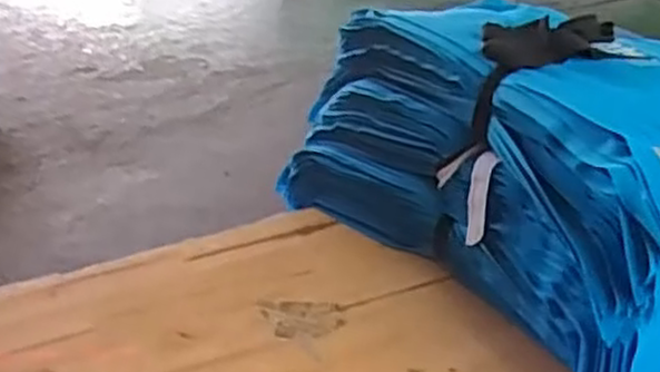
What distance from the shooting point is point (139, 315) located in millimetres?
849

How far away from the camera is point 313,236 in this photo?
0.994 metres

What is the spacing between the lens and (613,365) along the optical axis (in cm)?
63.1

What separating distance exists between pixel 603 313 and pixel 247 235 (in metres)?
0.483

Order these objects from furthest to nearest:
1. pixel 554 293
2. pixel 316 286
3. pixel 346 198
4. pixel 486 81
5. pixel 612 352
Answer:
pixel 346 198 > pixel 316 286 > pixel 486 81 > pixel 554 293 > pixel 612 352

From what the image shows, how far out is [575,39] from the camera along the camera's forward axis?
82.7 centimetres

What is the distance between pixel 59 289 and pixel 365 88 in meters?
0.412

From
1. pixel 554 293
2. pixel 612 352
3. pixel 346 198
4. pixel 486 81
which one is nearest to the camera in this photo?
pixel 612 352

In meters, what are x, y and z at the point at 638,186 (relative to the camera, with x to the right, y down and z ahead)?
(0.226, 0.000, 0.604)

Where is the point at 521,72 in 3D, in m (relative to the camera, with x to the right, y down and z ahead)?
(0.182, -0.107, 0.782)

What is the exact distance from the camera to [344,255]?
0.949 metres

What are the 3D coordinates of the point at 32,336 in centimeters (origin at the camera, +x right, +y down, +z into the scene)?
(-29.6, 15.0, 82.9)

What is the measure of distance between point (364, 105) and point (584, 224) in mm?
377

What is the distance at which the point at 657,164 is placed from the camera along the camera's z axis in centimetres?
61.9

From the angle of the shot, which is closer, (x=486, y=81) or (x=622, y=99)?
(x=622, y=99)

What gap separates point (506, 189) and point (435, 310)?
155mm

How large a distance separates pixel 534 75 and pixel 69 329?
20.58 inches

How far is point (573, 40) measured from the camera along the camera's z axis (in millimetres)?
825

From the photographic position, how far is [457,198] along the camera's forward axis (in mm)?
876

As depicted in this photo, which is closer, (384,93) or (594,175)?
(594,175)

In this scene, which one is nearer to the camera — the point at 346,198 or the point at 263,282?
the point at 263,282

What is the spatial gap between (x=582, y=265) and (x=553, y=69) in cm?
22.0

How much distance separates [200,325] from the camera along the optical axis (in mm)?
832
